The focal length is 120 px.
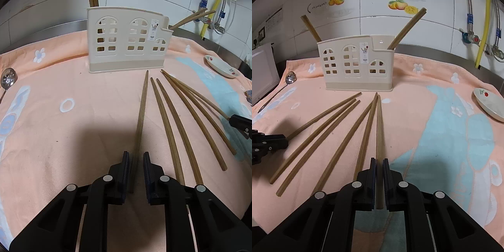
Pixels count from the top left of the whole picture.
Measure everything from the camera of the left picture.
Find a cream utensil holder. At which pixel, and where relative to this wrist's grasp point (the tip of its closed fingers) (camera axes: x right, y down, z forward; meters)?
(126, 40), offset (-0.012, -0.200, 0.059)

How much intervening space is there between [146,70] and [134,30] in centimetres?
10.2

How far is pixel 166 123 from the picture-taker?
0.157 m

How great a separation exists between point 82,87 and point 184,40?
0.448 metres

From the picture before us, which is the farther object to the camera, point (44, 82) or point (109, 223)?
point (44, 82)

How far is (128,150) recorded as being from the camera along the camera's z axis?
13.1cm

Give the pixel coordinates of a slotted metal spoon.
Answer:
(6, 81)

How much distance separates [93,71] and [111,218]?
251 millimetres

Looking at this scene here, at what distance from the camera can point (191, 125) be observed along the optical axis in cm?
16.1

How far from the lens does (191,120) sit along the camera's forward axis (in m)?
0.166

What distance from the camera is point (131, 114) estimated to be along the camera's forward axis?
0.536 ft

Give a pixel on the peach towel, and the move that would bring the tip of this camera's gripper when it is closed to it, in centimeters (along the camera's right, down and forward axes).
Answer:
(57,126), offset (-10.4, -3.4, 1.2)

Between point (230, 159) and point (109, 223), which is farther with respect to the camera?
point (230, 159)

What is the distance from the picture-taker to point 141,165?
0.396ft

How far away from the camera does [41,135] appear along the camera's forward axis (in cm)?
13.2

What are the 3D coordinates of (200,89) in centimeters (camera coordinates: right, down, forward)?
(17.2, -8.7, 23.2)

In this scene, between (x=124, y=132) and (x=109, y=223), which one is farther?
(x=124, y=132)

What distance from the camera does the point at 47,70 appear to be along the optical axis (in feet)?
0.786

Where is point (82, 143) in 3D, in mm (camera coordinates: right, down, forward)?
(-51, 20, 131)

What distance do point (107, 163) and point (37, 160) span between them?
3.47 inches
